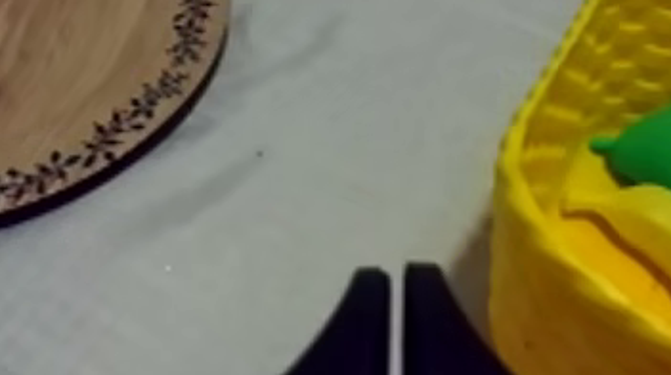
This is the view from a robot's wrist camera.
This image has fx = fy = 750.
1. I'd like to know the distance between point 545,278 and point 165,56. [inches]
9.7 inches
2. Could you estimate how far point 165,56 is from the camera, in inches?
15.0 inches
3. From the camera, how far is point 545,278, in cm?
21.1 centimetres
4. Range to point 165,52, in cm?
38.2 centimetres
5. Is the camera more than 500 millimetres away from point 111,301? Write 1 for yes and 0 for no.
0
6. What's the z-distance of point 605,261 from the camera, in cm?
32.7 centimetres
